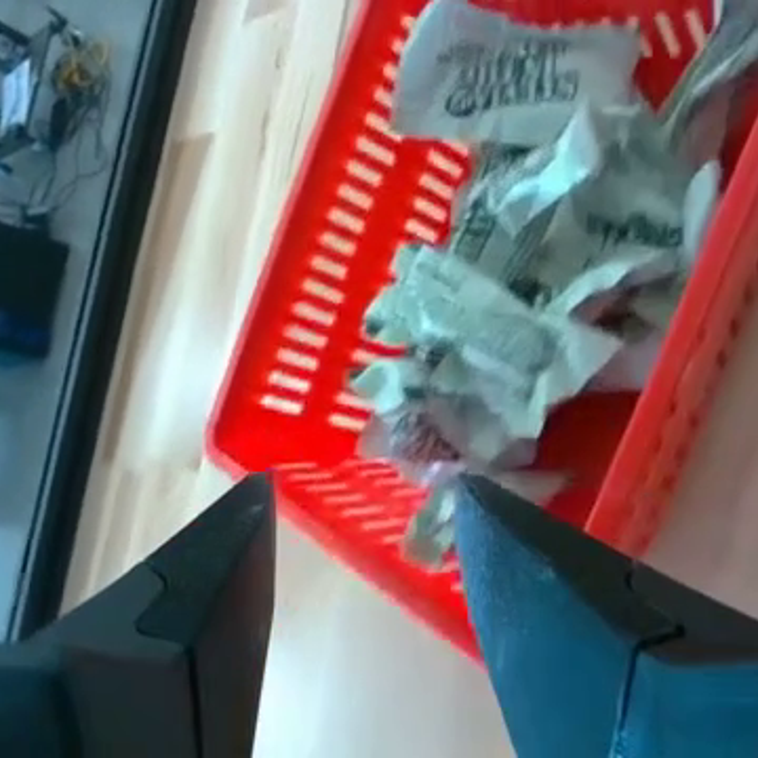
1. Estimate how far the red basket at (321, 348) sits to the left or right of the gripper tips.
0.6 cm left or so.
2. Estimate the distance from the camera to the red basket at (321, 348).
Around 20.0 cm.
